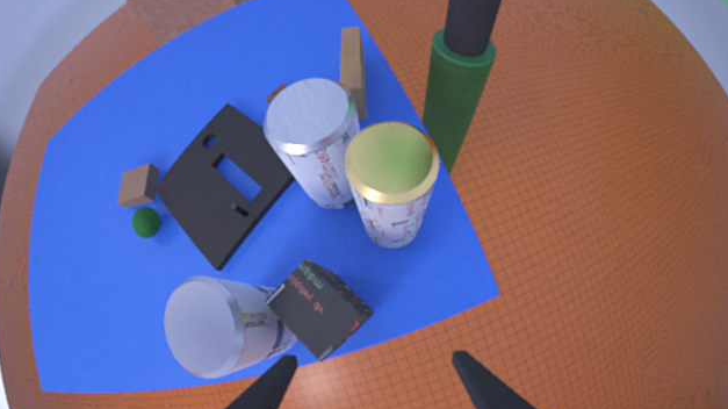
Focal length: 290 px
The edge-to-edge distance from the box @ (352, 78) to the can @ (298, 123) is 4.2 centimeters.
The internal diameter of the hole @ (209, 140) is 2.2 centimeters.
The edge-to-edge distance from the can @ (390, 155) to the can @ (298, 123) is 1.3 centimeters.
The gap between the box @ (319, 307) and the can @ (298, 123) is 6.3 centimeters.
